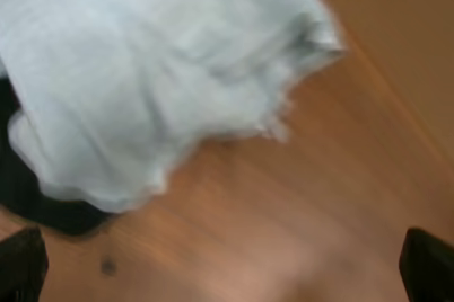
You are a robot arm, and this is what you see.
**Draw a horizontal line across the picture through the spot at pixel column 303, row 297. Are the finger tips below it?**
No.

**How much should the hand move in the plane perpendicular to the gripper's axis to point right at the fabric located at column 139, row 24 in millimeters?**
Roughly 38 millimetres to the left and 38 millimetres up.

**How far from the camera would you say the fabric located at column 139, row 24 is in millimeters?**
Around 161 millimetres.

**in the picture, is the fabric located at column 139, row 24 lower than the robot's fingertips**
No.

